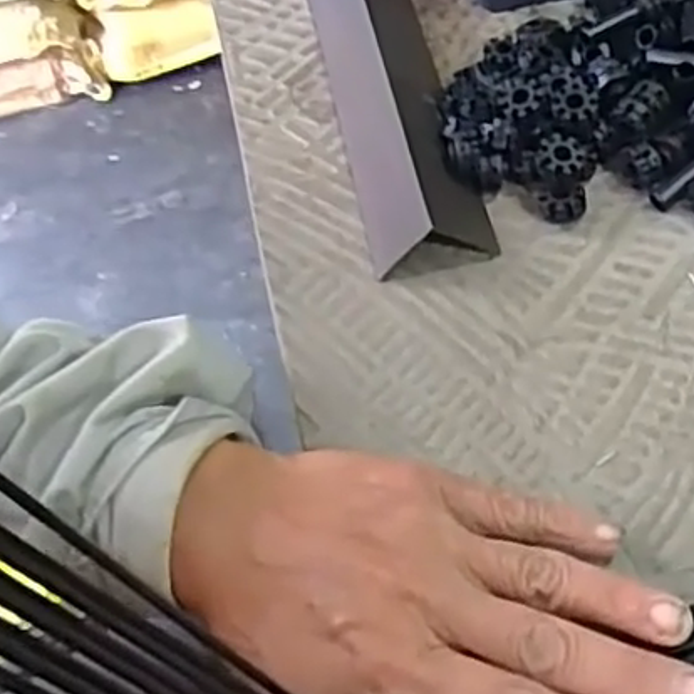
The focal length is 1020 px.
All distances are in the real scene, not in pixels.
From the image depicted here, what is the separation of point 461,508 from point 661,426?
0.261 ft

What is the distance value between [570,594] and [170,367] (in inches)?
5.99

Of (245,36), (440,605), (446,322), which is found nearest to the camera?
(440,605)

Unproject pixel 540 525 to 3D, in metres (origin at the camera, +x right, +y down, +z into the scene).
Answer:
(0.062, 0.055, 0.330)

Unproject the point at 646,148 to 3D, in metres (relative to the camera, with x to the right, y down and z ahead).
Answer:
(0.122, -0.081, 0.401)

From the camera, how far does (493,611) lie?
30.5cm

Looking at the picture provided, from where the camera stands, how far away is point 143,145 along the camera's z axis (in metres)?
1.762

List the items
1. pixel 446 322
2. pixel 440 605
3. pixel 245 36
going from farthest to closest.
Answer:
pixel 245 36 > pixel 446 322 > pixel 440 605

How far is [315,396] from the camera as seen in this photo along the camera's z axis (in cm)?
38.9

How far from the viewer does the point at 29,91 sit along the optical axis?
1867 millimetres

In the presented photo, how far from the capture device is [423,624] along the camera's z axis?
307mm

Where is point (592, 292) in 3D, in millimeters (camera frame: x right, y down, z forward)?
(95, -21, 390)

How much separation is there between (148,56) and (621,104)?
1.559 meters

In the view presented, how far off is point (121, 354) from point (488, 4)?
0.868 feet

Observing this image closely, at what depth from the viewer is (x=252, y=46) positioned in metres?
0.512

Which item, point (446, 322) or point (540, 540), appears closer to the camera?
point (540, 540)

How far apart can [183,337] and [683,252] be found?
19.3 centimetres

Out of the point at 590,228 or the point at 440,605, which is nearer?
the point at 440,605

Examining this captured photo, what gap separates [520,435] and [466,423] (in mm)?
20

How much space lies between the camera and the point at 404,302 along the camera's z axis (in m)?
0.405

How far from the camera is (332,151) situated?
457 mm

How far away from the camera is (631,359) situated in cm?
37.2
